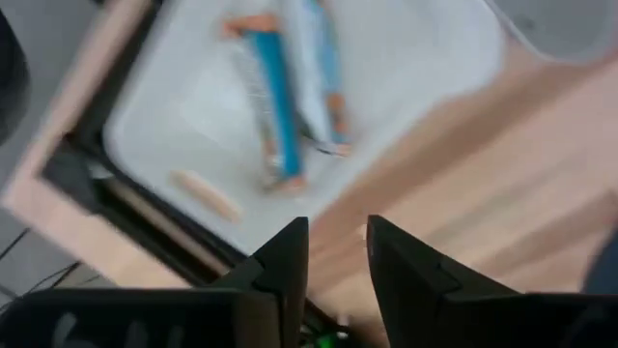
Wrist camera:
depth from camera for point (469,129)
I need it in cm.
23.8 centimetres.
Between point (568,170) and point (424,151), what's the distance? I need it in cm.
11.2 centimetres.
So how much further back is point (99,261) than point (402,175), then? I need it in cm.
10.0 centimetres.
Which one is closer up, point (469,266) or point (568,170)?
Point (568,170).
